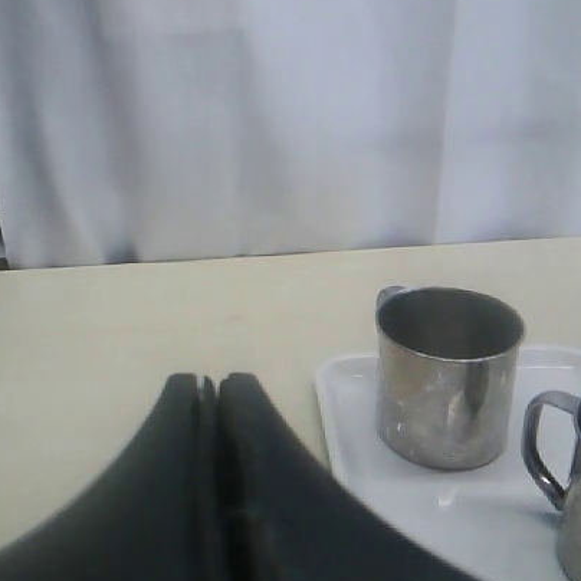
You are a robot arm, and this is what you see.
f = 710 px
Is a gripper opening of 31 mm too small to fit around the steel mug near (449, 342)? (Y/N)
=> Y
Assuming the steel mug near (449, 342) stays put, should the tray near (485, 519) be carried down or up in the picture to reach it?
=> Up
